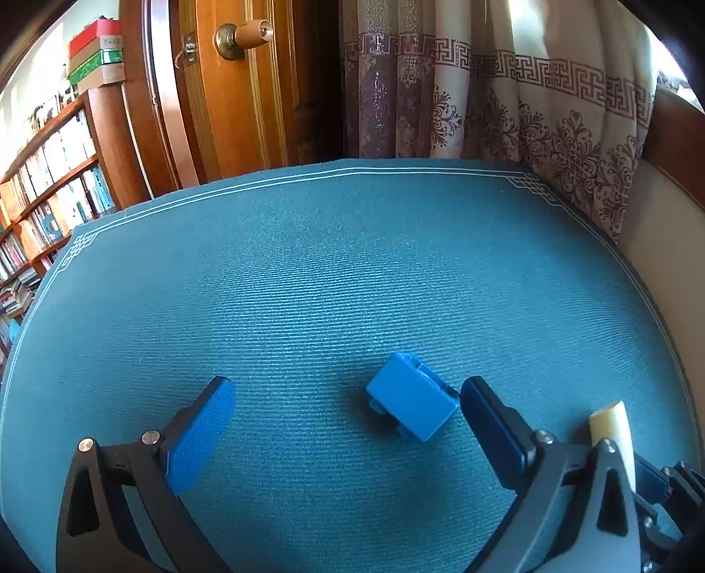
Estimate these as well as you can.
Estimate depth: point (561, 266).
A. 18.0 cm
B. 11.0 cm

A

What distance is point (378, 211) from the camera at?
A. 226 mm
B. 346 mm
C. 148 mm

A

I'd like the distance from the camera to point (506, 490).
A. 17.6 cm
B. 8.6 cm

B

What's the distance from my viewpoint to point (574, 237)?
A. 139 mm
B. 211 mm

B

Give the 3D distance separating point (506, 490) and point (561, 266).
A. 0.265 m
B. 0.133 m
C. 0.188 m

C

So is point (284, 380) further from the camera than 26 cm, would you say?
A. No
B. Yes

A

